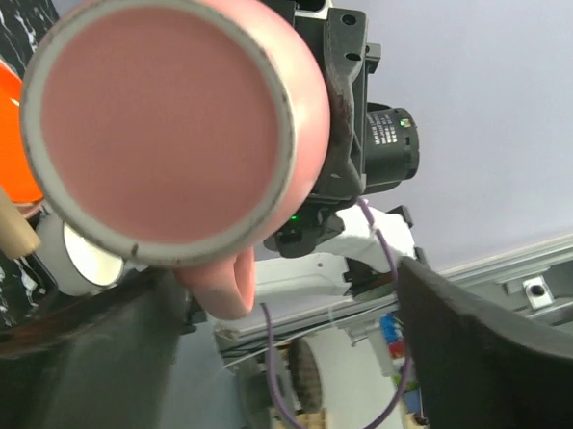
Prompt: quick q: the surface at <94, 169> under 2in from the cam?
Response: No.

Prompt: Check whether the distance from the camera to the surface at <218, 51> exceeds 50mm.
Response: Yes.

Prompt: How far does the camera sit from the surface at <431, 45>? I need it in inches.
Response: 27.1

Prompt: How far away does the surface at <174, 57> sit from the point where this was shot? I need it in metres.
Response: 0.080

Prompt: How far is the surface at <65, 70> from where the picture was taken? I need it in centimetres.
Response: 8.0

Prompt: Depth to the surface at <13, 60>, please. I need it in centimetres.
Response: 55.9

